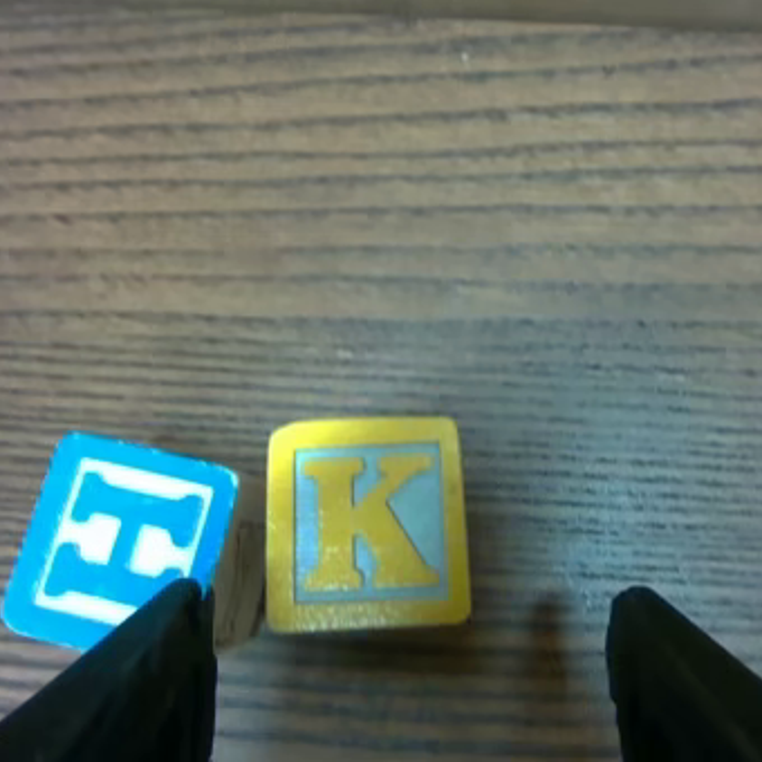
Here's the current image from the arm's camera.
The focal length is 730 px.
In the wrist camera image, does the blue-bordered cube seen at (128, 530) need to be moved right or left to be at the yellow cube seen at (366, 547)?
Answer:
Right
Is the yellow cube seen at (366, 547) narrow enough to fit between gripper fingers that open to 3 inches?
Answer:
Yes
